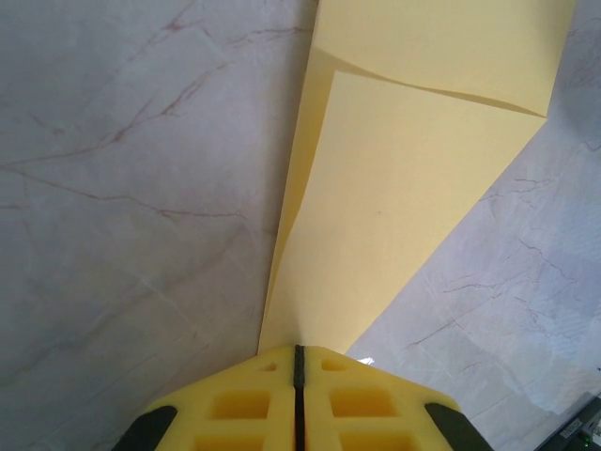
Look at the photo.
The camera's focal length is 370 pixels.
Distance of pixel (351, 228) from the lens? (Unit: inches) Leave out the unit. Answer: 3.5
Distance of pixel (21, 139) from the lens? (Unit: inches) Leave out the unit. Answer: 1.9
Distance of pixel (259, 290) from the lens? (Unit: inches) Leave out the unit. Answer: 3.2
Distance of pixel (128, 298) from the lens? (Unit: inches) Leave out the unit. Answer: 2.5
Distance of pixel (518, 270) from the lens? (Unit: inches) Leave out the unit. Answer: 6.4
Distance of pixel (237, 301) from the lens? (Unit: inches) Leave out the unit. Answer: 3.1
